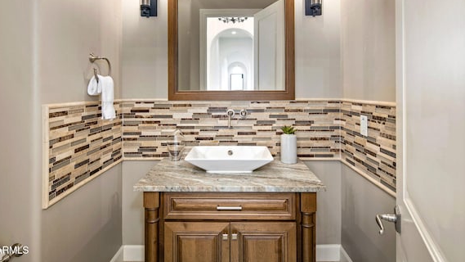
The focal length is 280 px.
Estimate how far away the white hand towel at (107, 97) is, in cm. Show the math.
Edges: (106, 75), (109, 119)
Actual size ≈ 25.2 cm
Apparent size = √((109 − 106)² + (119 − 75)²) = 44 px
Depth = focal length × actual size / apparent size = 280 × 25.2 / 44 = 160.4 cm
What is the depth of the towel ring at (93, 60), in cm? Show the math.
Edges: (89, 53), (111, 70)
Actual size ≈ 16.4 cm
Apparent size = √((111 − 89)² + (70 − 53)²) = 28 px
Depth = focal length × actual size / apparent size = 280 × 16.4 / 28 = 164.0 cm
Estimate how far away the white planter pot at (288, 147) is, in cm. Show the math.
Edges: (288, 133), (288, 164)
Actual size ≈ 20.5 cm
Apparent size = 164 − 133 = 31 px
Depth = focal length × actual size / apparent size = 280 × 20.5 / 31 = 185.2 cm
